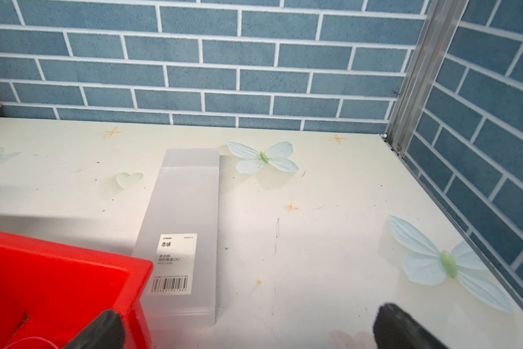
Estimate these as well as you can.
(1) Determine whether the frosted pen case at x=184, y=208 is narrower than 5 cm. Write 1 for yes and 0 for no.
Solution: 0
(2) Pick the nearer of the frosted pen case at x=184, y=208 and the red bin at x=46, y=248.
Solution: The red bin.
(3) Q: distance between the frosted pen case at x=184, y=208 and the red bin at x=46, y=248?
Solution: 13.1 cm.
